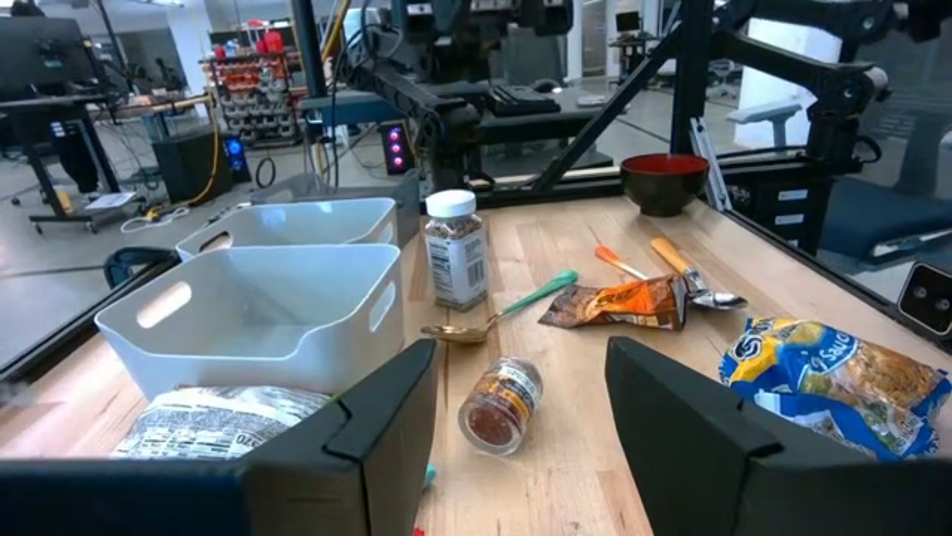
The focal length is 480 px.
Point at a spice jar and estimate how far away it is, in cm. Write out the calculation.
Position in the image: (452, 244)
Edge pixels: (449, 189), (466, 308)
Span in the image = √((466 − 449)² + (308 − 189)²) = 120 px
Real span ≈ 11.2 cm
Depth = focal length × real span / span in the image = 480 × 11.2 / 120 = 44.8 cm
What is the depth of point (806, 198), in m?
0.75
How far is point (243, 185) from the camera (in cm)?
437.4
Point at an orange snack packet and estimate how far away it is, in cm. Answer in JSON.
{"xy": [618, 302], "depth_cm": 41.0}
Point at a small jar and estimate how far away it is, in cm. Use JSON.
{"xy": [499, 405], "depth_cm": 28.2}
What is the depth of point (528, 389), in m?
0.30
